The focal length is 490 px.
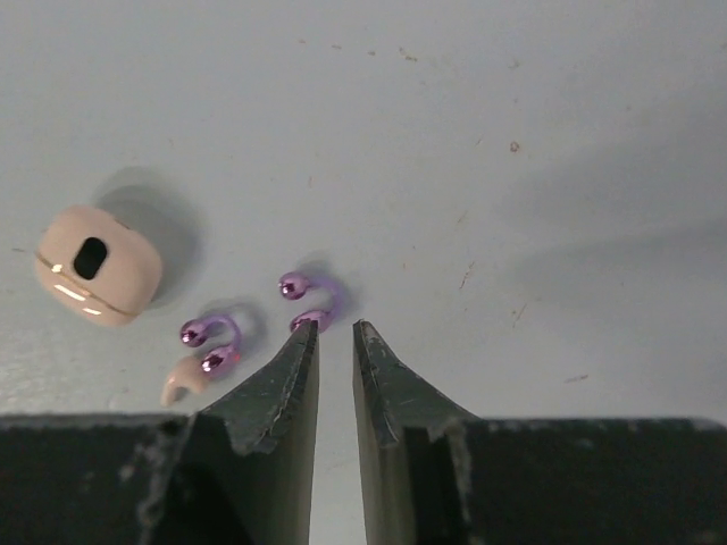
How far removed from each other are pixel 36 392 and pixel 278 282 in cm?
13.9

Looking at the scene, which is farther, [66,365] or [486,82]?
[66,365]

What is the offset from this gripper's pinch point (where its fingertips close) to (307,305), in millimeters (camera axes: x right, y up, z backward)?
(-17, 2, -73)

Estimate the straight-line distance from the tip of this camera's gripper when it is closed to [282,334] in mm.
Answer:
82

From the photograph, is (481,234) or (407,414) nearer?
(407,414)

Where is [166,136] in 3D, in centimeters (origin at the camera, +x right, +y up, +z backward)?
(-8.8, 6.1, -21.4)

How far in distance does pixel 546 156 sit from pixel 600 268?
0.053 metres

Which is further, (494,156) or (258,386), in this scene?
(494,156)

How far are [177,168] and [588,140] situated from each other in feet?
0.580

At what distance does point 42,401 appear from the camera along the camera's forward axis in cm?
23.7

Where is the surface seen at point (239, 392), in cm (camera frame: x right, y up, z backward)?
(-2.3, -2.2, -8.9)

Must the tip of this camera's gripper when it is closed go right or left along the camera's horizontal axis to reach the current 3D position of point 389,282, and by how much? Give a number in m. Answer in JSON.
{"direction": "right", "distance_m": 0.020}

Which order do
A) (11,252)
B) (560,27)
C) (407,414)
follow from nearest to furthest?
1. (407,414)
2. (560,27)
3. (11,252)

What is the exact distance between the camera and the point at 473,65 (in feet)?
0.668

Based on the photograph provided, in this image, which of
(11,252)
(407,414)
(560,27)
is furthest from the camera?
(11,252)

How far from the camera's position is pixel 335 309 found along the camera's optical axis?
22.1cm

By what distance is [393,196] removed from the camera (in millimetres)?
213

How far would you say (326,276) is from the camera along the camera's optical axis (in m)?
0.219

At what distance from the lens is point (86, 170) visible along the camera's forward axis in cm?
21.8

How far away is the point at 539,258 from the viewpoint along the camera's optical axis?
0.214m

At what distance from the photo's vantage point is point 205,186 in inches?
8.51

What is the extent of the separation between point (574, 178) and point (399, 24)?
0.097 metres

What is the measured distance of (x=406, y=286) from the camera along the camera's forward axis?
0.716ft

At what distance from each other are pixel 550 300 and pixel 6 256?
0.255 meters

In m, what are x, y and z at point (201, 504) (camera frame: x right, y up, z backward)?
(-0.012, -0.017, -0.035)

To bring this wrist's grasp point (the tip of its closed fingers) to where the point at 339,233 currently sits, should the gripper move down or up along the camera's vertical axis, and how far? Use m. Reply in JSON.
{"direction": "up", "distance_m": 0.035}

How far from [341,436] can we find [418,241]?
0.099 meters
